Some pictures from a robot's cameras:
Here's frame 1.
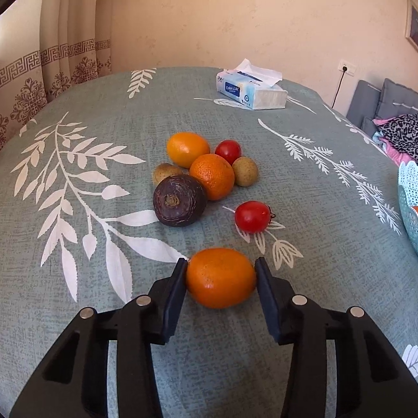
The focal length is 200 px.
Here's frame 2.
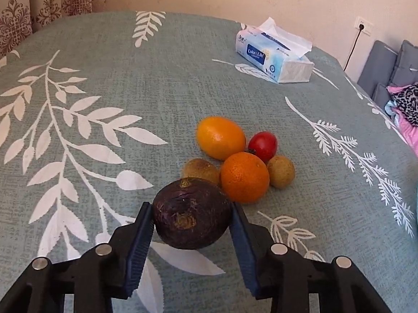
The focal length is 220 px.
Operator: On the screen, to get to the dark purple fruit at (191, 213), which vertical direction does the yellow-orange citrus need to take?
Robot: down
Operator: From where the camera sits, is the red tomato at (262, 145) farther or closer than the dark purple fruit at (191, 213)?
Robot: farther
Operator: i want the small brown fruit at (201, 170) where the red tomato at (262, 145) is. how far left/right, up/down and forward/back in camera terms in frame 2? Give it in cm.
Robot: 5.7 centimetres to the right, 1.9 centimetres up and 3.2 centimetres forward
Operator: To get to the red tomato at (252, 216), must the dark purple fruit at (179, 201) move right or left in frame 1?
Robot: right
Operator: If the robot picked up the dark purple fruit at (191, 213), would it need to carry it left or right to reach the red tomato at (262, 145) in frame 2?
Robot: right
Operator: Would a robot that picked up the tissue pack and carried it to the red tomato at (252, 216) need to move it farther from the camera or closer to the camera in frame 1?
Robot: closer
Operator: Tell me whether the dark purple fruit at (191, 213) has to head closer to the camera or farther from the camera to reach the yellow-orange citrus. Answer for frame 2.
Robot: farther
